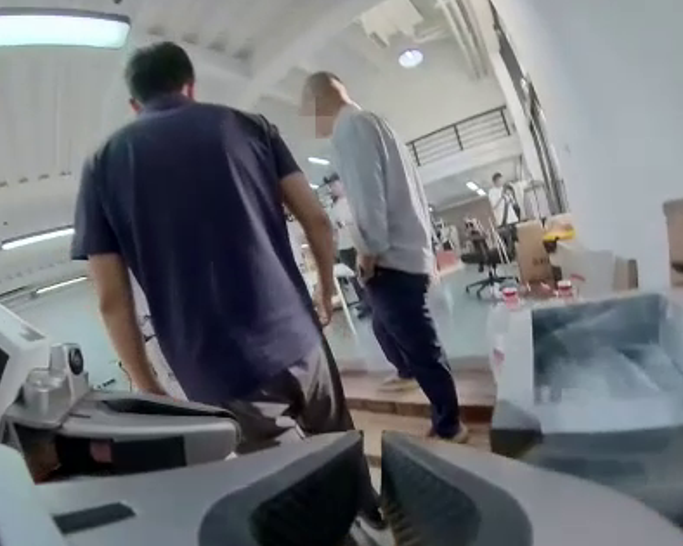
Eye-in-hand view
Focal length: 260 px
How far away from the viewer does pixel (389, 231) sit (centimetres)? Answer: 91cm, roughly.
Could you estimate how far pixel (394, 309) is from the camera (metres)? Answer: 0.97m from the camera.
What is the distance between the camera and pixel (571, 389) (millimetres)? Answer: The depth is 408mm.
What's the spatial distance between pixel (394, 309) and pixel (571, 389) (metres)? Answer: The distance is about 0.64m.
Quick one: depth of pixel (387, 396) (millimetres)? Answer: Its depth is about 1531mm.
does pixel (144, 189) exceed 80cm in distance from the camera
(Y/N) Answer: N
